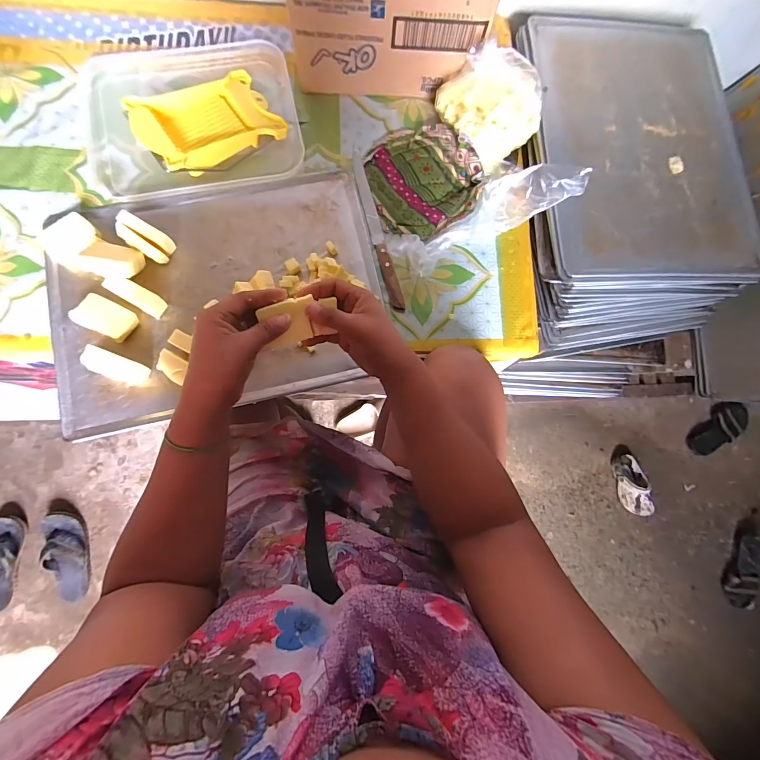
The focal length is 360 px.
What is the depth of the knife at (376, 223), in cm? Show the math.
Edges: (353, 152), (399, 312)
Physical size across the line of sight ≈ 25.5 cm
Apparent size = √((399 - 353)² + (312 - 152)²) = 166 px
Distance from the camera = focal length · physical size / apparent size = 360 · 25.5 / 166 = 55.3 cm
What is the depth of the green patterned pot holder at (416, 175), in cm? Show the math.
Edges: (365, 175), (483, 175)
Physical size across the line of sight ≈ 18.1 cm
Apparent size = 483 - 365 = 118 px
Distance from the camera = focal length · physical size / apparent size = 360 · 18.1 / 118 = 55.2 cm
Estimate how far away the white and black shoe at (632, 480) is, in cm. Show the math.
Edges: (624, 445), (639, 516)
Physical size across the line of sight ≈ 25.3 cm
Apparent size = √((639 - 624)² + (516 - 445)²) = 73 px
Distance from the camera = focal length · physical size / apparent size = 360 · 25.3 / 73 = 124.8 cm
